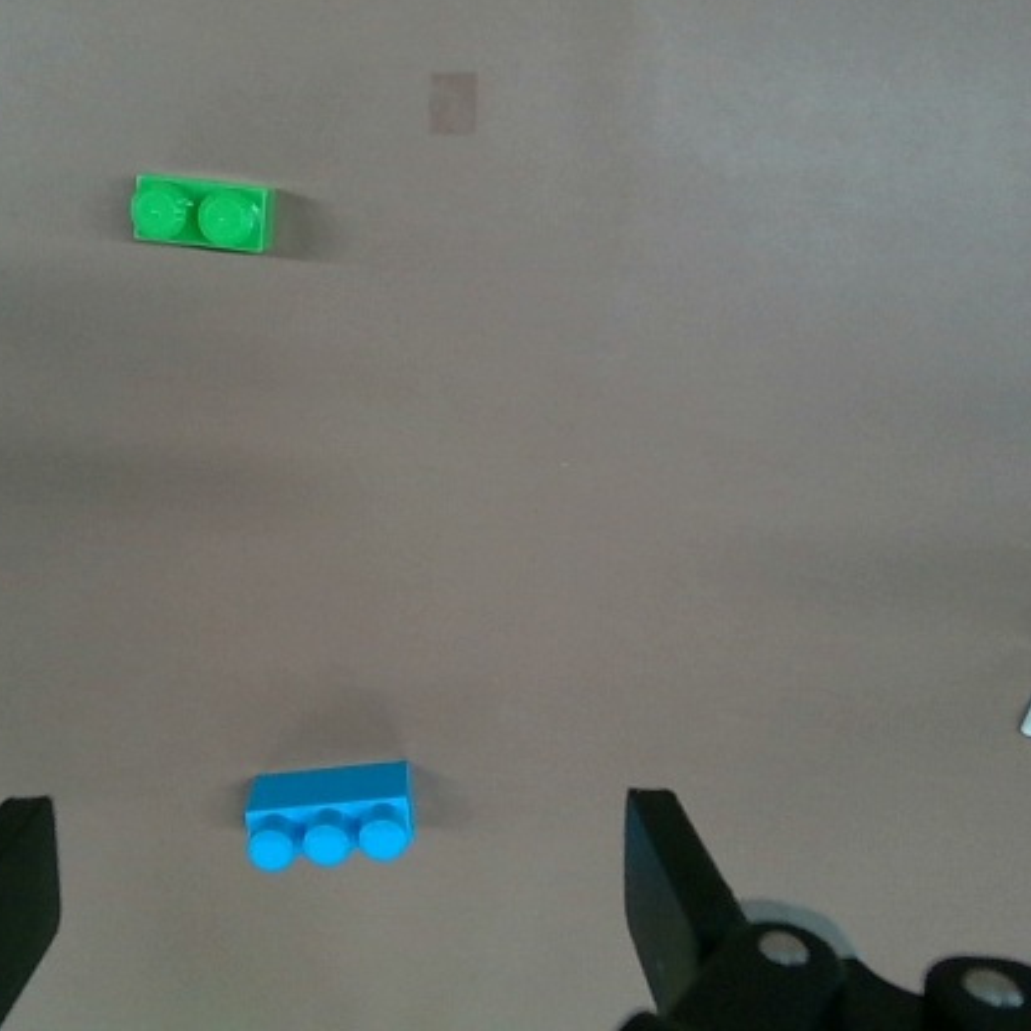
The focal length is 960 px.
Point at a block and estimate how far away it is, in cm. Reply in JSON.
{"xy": [325, 814], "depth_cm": 55.1}
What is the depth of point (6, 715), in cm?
57.7
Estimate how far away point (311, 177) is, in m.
0.496
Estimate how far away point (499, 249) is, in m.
0.505
